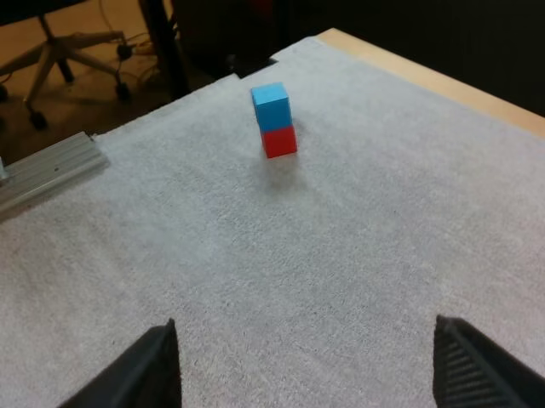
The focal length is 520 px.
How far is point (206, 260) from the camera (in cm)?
53.9
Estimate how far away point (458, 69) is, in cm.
101.9
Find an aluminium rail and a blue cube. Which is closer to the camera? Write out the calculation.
Aluminium rail: at (51, 170), depth ≈ 66.7 cm
Blue cube: at (272, 104), depth ≈ 59.5 cm
Compare the depths: 59.5 < 66.7
Closer to the camera: blue cube
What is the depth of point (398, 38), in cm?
108.1
